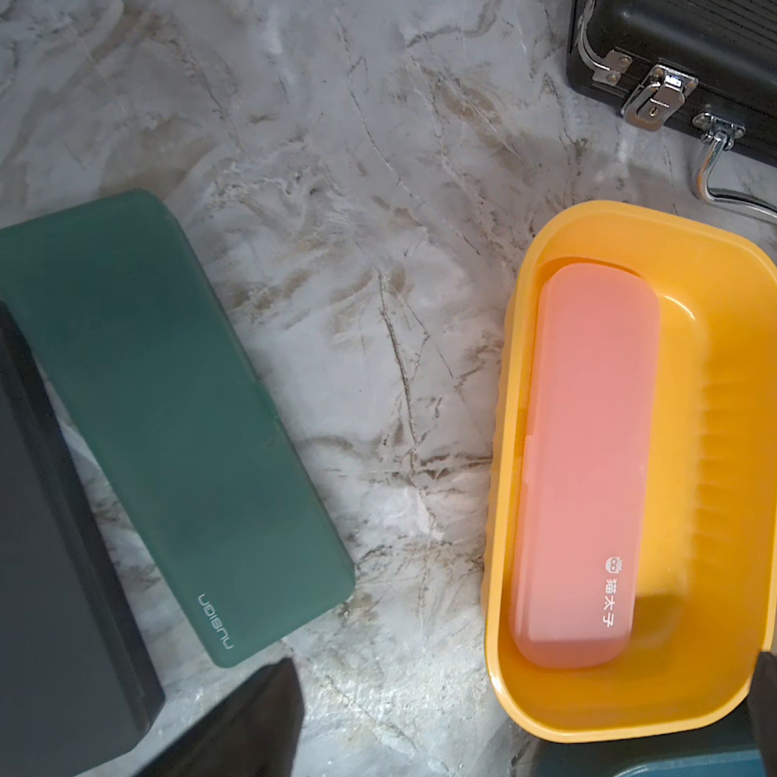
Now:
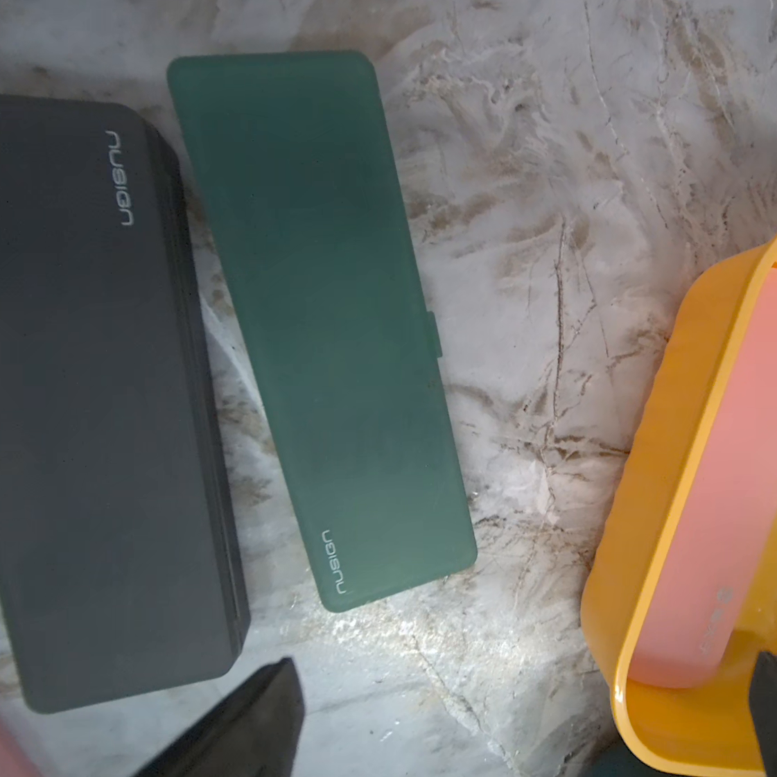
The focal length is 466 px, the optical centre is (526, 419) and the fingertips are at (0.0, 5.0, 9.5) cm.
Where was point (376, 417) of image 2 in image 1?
[229, 486]
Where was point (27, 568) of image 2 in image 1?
out of view
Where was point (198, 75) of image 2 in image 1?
[4, 244]
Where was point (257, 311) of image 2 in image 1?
[101, 426]
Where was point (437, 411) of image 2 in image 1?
[289, 468]
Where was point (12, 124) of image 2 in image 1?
out of view
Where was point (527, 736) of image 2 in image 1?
[466, 747]
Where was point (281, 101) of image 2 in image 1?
[82, 245]
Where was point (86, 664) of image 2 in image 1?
[1, 768]
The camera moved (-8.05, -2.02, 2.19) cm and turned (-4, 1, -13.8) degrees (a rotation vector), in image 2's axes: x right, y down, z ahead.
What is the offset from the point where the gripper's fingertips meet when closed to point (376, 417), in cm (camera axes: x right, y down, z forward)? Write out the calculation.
In image 1: (229, 486)
Lens distortion: small
Corrected for the turn = (229, 486) rotated by (4, -1, 13.8) degrees = (215, 380)
Shift in x = 215 - 376 = -161 px
Pixels from centre = 215 - 526 = -311 px
Depth = (focal length × move right - pixels from centre × move ahead) / shift = (466 × (-8.05) - (-311) × 2.19) / (-161) = (-3751.3 - (-681.09)) / (-161) = -3070.21 / (-161) = 19.1 cm
Right of the camera = (x - centre x) × depth / focal length = (376 - 526) × 19.1 / 466 = -6.1 cm
Down from the camera = (y - centre y) × depth / focal length = (417 - 419) × 19.1 / 466 = -0.1 cm
Offset = (right, down, depth) - fingertips = (-6.1, -0.1, 19.1) - (0.0, 5.0, 9.5) = (-6.1, -5.1, 9.6) cm
Between the fingers? no
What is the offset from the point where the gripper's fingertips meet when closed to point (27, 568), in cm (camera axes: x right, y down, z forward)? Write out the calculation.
In image 1: out of view, so can't triangulate
Estimated depth ≈ 16.0 cm
Right of the camera ≈ -17.2 cm
Down from the camera ≈ 4.7 cm
Offset = (right, down, depth) - fingertips = (-17.2, 4.7, 16.0) - (0.0, 5.0, 9.5) = (-17.2, -0.3, 6.5) cm
Between the fingers? no
